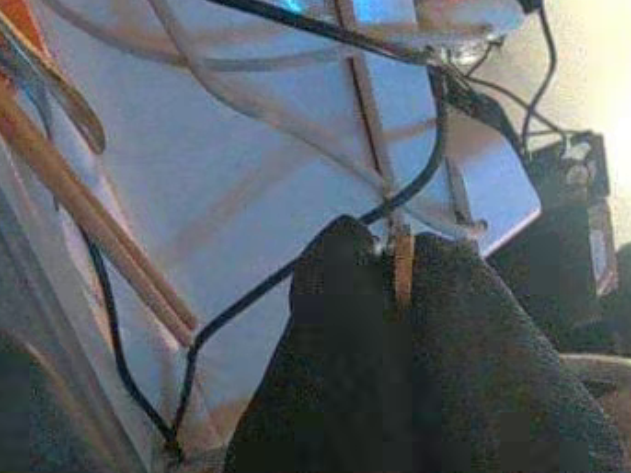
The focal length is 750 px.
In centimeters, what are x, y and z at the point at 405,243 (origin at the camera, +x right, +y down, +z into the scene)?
(1.1, 0.1, 9.0)

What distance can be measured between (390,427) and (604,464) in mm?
18

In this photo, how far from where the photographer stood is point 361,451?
6.3 centimetres

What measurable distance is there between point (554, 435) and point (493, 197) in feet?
1.27

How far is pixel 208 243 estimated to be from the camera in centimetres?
46.2

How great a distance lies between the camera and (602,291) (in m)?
0.66

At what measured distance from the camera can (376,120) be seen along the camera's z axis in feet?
1.41

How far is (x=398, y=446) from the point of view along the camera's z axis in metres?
0.07

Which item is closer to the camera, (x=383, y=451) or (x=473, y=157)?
(x=383, y=451)

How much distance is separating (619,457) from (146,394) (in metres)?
0.46

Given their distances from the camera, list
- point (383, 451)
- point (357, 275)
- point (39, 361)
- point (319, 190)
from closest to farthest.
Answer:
point (383, 451) → point (357, 275) → point (39, 361) → point (319, 190)

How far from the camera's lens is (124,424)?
0.45m

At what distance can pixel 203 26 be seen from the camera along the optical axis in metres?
0.39

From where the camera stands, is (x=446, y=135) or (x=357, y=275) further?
(x=446, y=135)

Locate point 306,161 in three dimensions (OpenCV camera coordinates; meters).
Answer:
(-0.005, -0.045, 0.444)

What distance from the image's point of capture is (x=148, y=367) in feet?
1.61

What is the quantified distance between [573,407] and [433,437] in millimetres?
13

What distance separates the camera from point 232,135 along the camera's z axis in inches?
16.90

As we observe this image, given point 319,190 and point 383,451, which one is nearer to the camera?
point 383,451

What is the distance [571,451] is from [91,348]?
1.310ft

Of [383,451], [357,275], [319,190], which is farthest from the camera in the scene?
[319,190]

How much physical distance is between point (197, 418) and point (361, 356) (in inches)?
18.62

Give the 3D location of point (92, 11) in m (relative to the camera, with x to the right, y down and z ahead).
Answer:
(-0.115, -0.117, 0.383)
